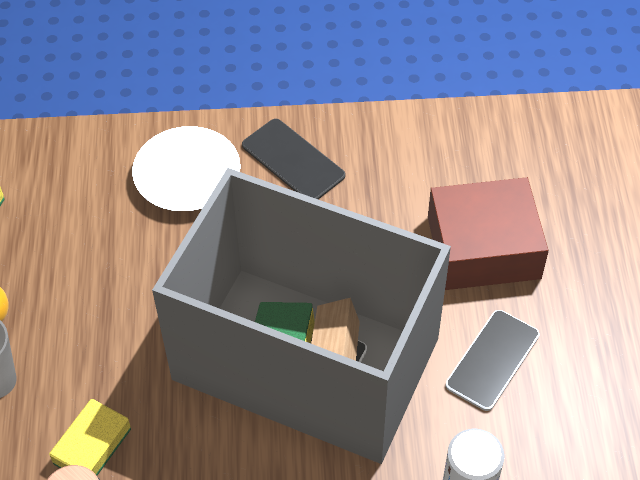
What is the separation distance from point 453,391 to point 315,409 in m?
0.203

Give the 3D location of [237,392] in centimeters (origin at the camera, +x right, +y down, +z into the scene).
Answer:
(-10.5, 19.5, 159.5)

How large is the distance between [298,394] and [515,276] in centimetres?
38.2

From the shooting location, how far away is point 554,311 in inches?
67.23

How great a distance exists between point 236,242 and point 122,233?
0.201 metres

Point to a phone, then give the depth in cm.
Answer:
[492,360], 165.5 cm

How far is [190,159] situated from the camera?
1861 mm

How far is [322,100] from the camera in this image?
2.801 meters

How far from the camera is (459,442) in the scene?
4.799 ft

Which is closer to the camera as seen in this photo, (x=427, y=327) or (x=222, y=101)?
(x=427, y=327)

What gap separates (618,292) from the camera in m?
1.724

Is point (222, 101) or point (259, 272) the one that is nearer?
point (259, 272)

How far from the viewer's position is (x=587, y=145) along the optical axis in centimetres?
187.5

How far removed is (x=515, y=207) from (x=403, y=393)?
1.099 ft

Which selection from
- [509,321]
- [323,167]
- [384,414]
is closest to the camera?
[384,414]

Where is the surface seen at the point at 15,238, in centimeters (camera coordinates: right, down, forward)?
(-43.5, -0.2, 178.6)

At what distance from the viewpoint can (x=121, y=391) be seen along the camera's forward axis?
164.3cm

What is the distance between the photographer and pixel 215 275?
5.404ft
